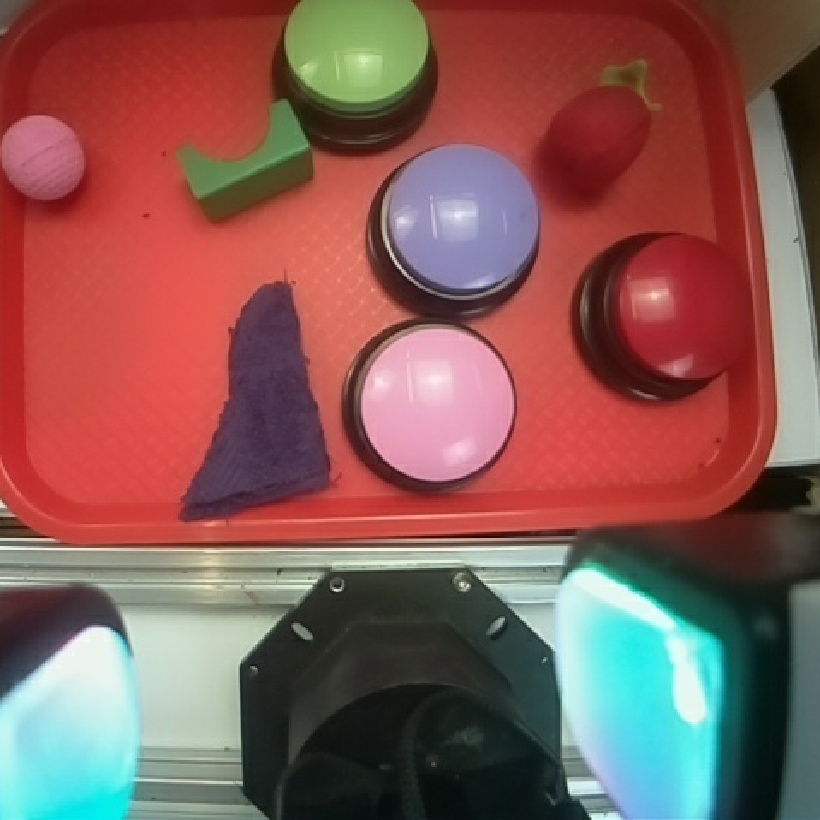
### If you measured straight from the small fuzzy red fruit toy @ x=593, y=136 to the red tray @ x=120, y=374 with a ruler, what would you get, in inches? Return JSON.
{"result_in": 10.3}

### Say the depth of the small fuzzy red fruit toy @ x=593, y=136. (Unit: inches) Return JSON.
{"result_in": 10.1}

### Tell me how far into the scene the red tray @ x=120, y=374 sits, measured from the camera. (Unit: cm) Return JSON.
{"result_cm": 29.5}

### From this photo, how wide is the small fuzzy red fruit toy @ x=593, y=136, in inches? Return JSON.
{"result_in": 2.2}

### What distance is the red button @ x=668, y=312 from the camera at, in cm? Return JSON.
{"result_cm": 26.2}

